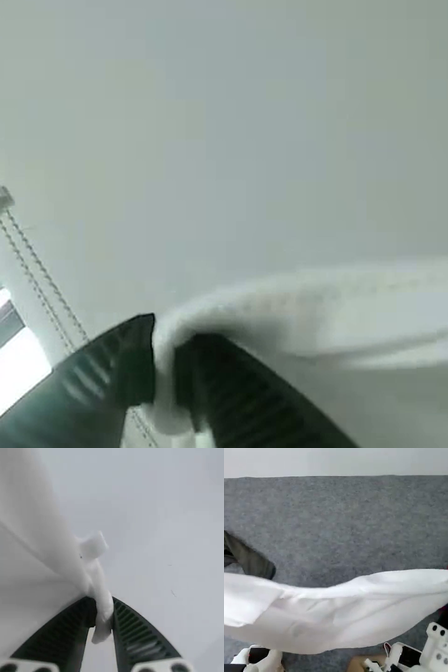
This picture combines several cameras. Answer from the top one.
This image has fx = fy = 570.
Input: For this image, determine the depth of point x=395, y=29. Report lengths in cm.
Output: Measured from the camera, point x=395, y=29 is 65.6 cm away.
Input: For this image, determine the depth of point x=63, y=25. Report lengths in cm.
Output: Measured from the camera, point x=63, y=25 is 83.5 cm away.
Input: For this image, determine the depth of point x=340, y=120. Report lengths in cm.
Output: Measured from the camera, point x=340, y=120 is 66.6 cm away.
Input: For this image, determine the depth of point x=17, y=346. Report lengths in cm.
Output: Measured from the camera, point x=17, y=346 is 114.0 cm away.
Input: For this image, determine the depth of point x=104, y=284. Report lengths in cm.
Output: Measured from the camera, point x=104, y=284 is 75.1 cm away.
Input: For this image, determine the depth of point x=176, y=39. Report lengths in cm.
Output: Measured from the camera, point x=176, y=39 is 76.3 cm away.
